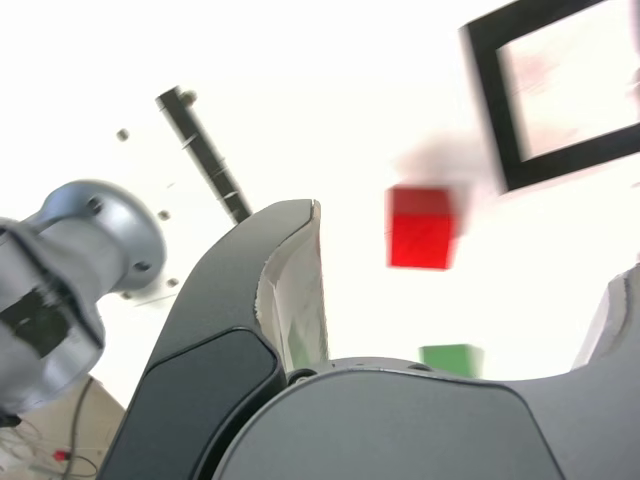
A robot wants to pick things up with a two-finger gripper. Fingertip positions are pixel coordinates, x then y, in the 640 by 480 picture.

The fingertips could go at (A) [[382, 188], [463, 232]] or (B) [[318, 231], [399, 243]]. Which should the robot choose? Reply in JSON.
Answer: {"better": "A", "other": "finger_hits_object"}

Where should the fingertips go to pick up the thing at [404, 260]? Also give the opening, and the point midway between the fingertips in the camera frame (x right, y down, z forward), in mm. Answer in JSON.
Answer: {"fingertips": [[371, 216], [465, 222]], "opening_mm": 62, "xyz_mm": [68, -14, 265]}

